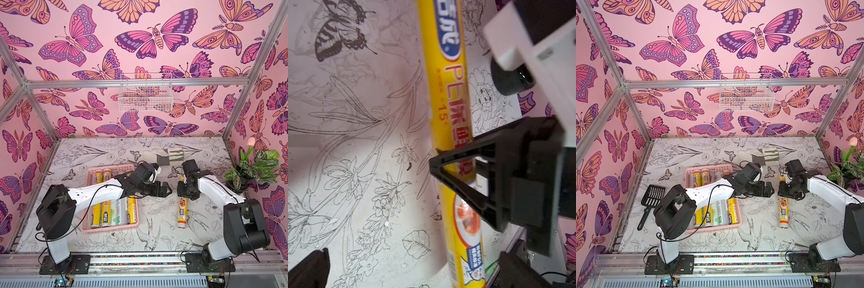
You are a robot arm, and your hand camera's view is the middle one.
distance, fingertips to the gripped roll located at column 453, row 113: 109 mm.
